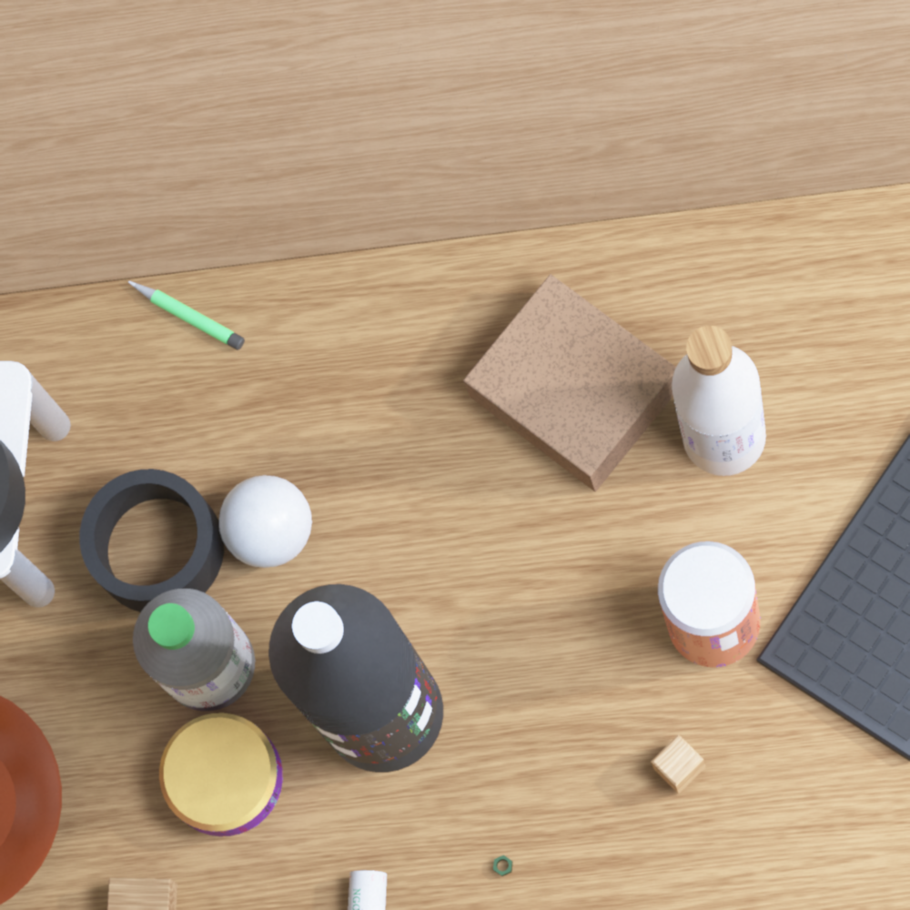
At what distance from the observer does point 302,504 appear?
251.8 centimetres

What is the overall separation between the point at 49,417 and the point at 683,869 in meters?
0.563

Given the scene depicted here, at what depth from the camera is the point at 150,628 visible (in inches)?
94.86

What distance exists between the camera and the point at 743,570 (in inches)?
94.12

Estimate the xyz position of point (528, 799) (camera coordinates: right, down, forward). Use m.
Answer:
(0.052, 0.245, 2.492)

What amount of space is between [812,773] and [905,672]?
3.83 inches

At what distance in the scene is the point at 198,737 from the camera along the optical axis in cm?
249.6

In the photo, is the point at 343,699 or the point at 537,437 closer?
the point at 343,699

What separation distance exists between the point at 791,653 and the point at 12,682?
0.568m

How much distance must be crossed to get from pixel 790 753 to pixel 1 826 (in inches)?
22.44

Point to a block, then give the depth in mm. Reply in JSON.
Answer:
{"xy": [678, 763], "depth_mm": 2449}

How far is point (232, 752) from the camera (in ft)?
8.170

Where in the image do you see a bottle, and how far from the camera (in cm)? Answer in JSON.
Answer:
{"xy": [356, 677], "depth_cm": 226.4}

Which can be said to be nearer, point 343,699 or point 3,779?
point 343,699

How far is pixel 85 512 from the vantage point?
99.76 inches

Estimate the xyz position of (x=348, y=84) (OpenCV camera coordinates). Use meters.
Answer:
(-0.110, -0.385, 3.630)

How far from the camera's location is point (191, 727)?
249.8 cm

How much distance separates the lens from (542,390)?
251.6 centimetres
